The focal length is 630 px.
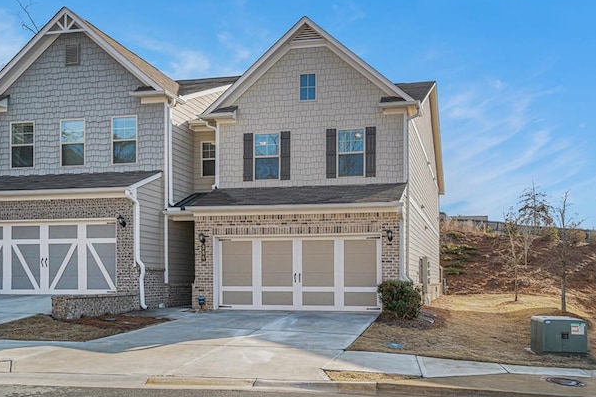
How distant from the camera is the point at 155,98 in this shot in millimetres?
19709

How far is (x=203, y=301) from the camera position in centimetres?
1795

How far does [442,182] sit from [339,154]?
16.6 meters

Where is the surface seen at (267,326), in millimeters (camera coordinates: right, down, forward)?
(-710, 2983, 14613)

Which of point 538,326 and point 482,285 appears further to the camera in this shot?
point 482,285

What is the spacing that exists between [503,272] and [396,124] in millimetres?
16221

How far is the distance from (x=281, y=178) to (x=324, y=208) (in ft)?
7.97

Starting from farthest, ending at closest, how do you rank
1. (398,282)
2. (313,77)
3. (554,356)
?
1. (313,77)
2. (398,282)
3. (554,356)

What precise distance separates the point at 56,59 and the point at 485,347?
631 inches

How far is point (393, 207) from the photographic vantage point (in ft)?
54.9

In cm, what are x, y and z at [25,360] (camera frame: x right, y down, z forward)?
(-469, 279, 1075)

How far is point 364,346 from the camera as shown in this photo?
12.1 meters

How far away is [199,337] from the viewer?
515 inches

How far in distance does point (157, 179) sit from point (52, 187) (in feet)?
10.1

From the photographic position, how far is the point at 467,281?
3155 cm

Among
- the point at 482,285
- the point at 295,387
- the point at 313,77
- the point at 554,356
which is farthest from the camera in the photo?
the point at 482,285

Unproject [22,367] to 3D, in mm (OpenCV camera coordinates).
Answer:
(-4542, 2786, 10290)

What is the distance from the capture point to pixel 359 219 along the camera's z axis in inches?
680

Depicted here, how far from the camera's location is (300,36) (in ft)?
63.1

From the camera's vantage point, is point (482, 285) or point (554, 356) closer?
point (554, 356)

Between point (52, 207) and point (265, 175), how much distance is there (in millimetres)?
6406

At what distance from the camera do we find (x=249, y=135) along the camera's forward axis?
19499 mm

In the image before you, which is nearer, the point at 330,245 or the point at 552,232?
the point at 330,245
